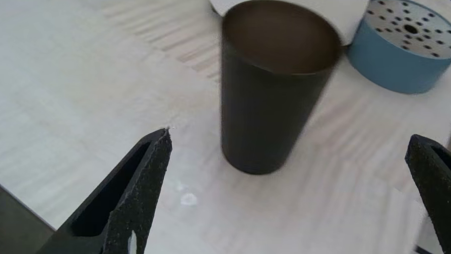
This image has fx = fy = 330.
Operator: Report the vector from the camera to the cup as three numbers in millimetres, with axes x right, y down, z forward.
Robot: (14, -79, 236)
